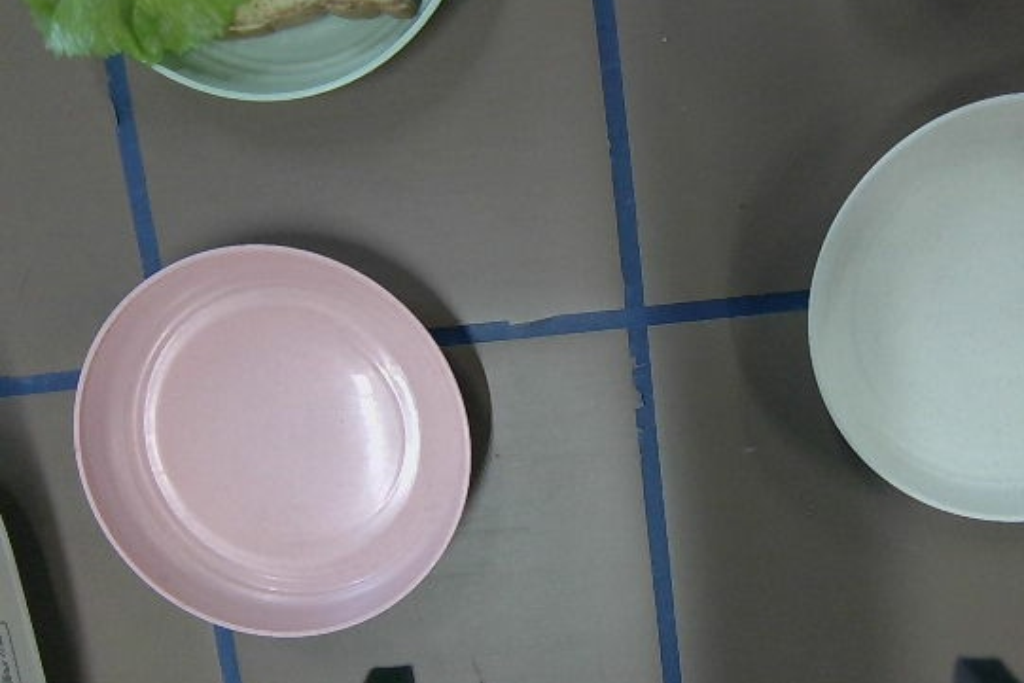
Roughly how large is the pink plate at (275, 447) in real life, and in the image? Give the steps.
Real size ≈ 20.1 cm
Edges: (76, 440), (468, 440)
Size in the image = 468 − 76 = 392 px
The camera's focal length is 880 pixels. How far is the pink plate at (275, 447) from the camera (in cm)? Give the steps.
Depth = focal length × real size ÷ size in the image = 880 × 20.1 ÷ 392 = 45.1 cm
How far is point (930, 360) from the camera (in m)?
0.436
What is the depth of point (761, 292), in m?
0.441
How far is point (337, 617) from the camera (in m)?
0.463
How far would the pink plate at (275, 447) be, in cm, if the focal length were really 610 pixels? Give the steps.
Depth = focal length × real size ÷ size in the image = 610 × 20.1 ÷ 392 = 31.3 cm
